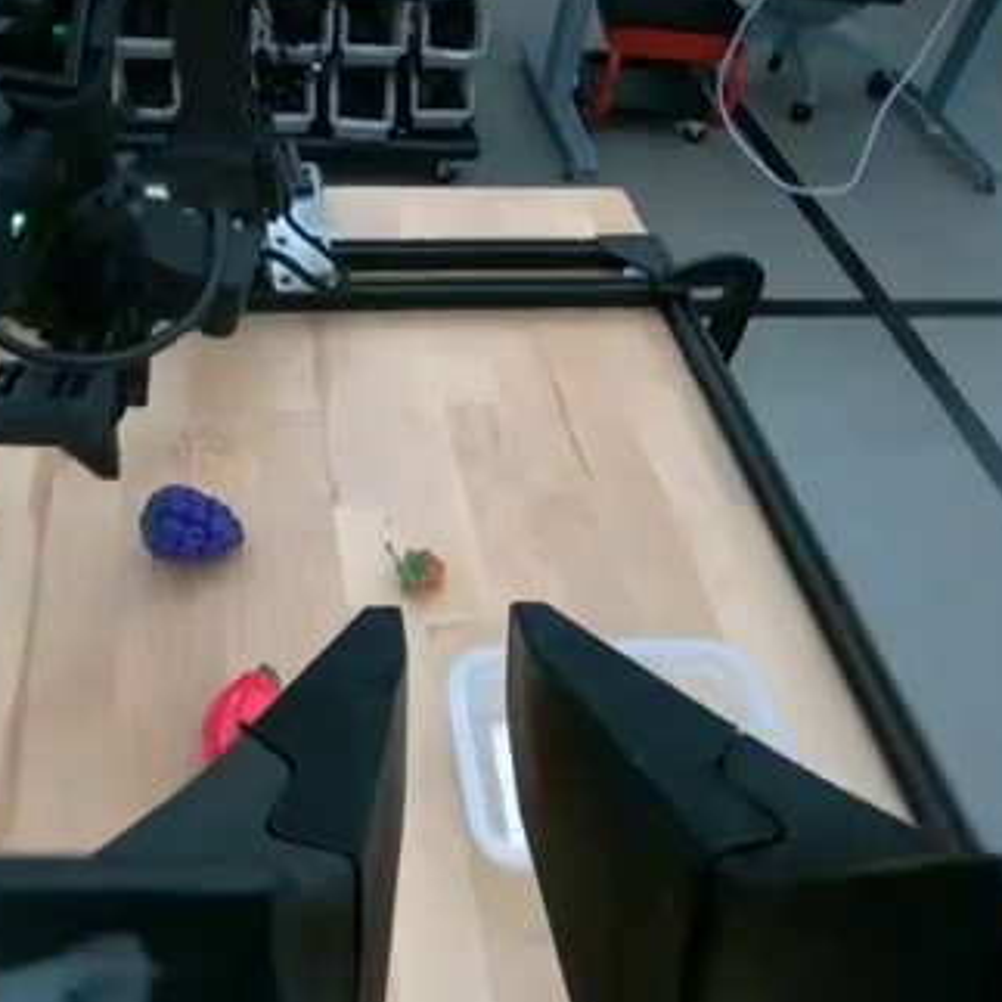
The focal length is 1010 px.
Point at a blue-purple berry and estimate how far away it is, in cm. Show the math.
Pixel: (187, 525)
Opposite edges: (141, 524), (240, 524)
Size in the image = 240 - 141 = 99 px
Real size ≈ 6.1 cm
Depth = focal length * real size / size in the image = 1010 * 6.1 / 99 = 62.2 cm
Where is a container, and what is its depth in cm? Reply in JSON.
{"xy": [705, 668], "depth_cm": 56.1}
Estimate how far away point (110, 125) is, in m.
0.400
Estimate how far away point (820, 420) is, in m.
2.107
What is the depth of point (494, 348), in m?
0.811
